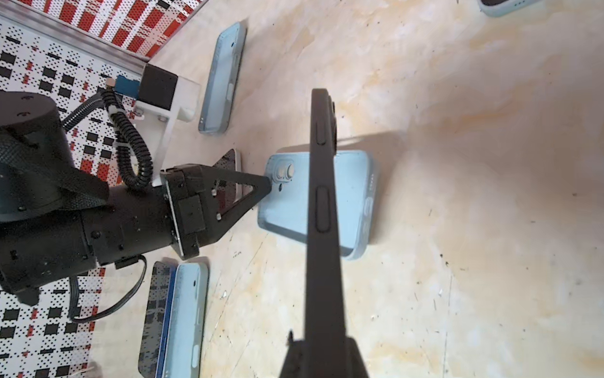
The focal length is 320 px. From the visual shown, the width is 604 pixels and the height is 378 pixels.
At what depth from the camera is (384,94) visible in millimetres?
253

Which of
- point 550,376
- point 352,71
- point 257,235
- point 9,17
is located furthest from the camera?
point 9,17

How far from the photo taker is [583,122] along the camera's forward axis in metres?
0.15

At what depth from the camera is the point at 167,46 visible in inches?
27.90

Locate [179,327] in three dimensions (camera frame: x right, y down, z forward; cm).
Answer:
(-15.6, 16.7, 42.7)

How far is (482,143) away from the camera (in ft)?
0.63

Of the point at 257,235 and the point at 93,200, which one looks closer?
the point at 93,200

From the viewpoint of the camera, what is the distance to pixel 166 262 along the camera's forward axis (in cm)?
49.8

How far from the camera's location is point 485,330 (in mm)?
173

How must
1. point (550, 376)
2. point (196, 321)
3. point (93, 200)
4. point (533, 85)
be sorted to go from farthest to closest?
1. point (196, 321)
2. point (93, 200)
3. point (533, 85)
4. point (550, 376)

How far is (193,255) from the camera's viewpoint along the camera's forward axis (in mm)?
264

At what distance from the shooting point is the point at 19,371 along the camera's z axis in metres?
0.67

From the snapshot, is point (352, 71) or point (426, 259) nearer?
point (426, 259)

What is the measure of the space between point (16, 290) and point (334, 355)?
0.841 feet

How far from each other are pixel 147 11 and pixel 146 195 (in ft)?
2.01

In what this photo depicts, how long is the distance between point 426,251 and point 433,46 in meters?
0.14

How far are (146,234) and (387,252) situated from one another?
18.6 cm

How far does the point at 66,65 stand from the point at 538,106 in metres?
0.93

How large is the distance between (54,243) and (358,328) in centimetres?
21.9

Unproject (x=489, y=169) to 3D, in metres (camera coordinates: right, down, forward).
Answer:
(0.113, -0.011, 0.185)

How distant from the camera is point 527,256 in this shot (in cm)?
16.4

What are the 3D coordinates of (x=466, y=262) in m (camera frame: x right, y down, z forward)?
(0.098, 0.041, 0.186)

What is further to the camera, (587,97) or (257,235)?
(257,235)
